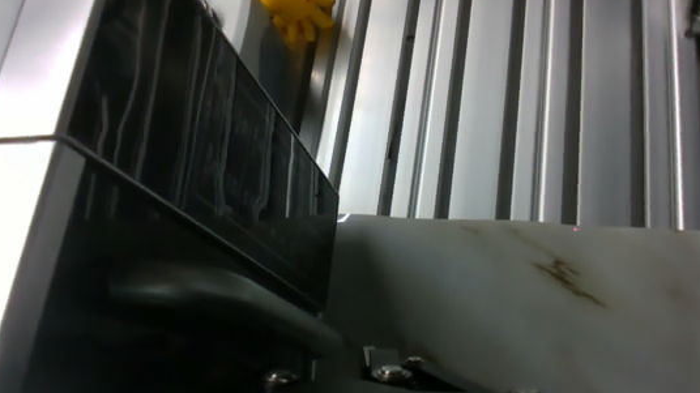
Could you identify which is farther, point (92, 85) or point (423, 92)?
point (423, 92)

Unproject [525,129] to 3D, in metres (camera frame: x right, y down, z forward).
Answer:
(0.121, -0.046, 0.409)

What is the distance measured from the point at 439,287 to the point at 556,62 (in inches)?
7.24

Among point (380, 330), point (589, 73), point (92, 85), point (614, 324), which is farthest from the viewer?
point (589, 73)

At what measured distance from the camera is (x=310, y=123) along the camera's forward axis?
1.500 ft

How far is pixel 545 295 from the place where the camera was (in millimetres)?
362

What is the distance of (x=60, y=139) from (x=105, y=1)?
0.044 m

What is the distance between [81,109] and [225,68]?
85mm

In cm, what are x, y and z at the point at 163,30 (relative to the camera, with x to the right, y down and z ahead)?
(-6.1, -5.5, 19.5)

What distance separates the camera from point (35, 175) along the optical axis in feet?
0.484

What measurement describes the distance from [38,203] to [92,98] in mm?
33

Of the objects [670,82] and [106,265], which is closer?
[106,265]

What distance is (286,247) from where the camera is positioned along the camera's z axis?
0.981ft

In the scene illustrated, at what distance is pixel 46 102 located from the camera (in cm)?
15.4

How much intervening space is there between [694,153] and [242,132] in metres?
0.291

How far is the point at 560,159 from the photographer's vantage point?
0.395 metres

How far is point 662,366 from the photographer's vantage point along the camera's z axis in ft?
1.095

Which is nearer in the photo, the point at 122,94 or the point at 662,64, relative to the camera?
the point at 122,94

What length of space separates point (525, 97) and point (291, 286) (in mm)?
224

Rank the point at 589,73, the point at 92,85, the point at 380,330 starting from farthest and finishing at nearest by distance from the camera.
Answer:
the point at 589,73 > the point at 380,330 > the point at 92,85

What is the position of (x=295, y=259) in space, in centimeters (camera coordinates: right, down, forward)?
(-2.9, 3.3, 31.2)

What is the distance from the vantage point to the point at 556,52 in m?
0.425

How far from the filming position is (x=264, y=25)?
447 mm
